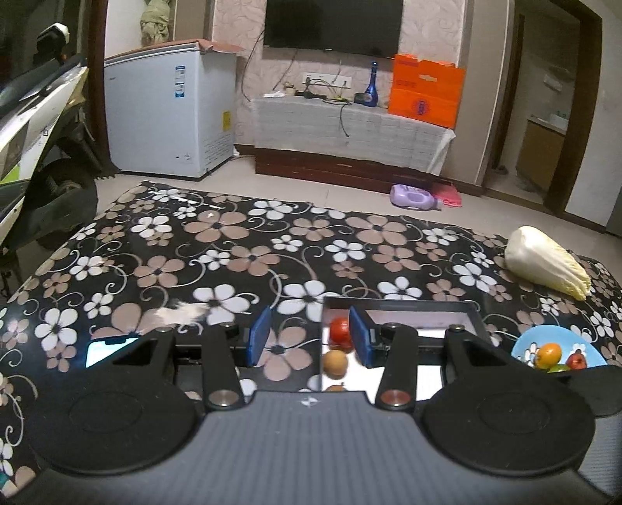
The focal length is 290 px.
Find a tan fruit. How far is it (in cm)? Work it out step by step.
Position in the image: (335, 362)
Endpoints: (322, 364), (348, 364)
Span in the image = 348 - 322 = 26 px
Physical span ≈ 2.3 cm
Depth = focal length × physical span / span in the image = 290 × 2.3 / 26 = 25.7 cm
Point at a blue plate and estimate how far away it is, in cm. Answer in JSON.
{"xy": [524, 341], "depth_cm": 25.6}
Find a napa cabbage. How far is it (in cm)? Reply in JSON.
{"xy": [546, 262], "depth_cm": 35.6}
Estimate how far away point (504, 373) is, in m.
0.059
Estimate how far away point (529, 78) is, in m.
2.225
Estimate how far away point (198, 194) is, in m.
0.544
